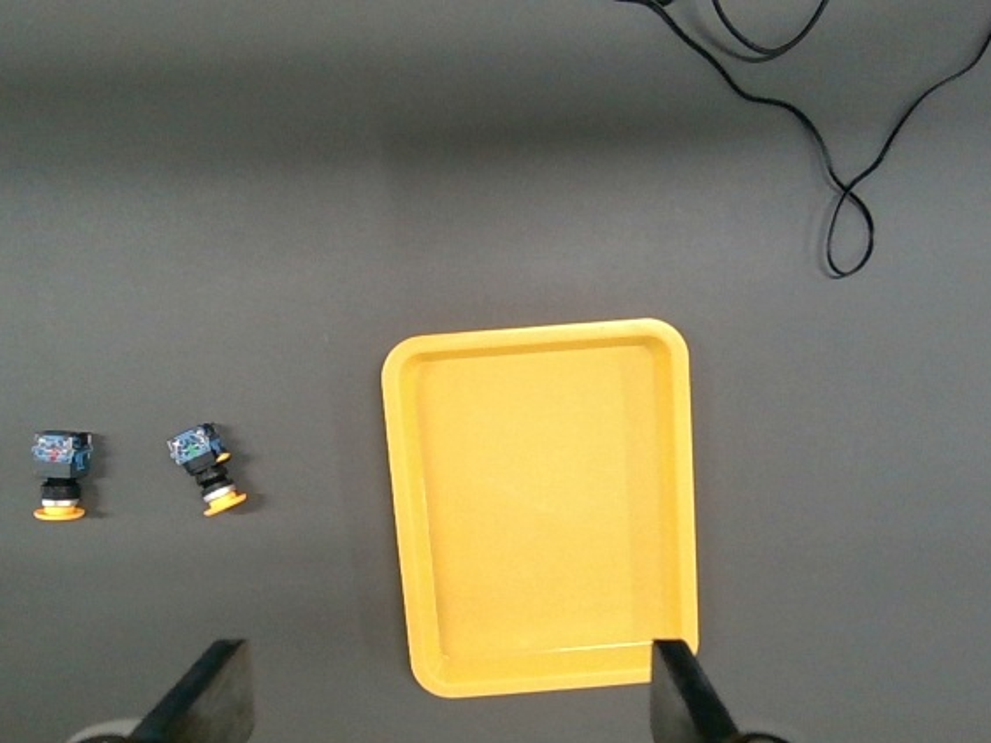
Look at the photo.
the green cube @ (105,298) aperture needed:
not found
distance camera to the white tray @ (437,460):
can't see any white tray
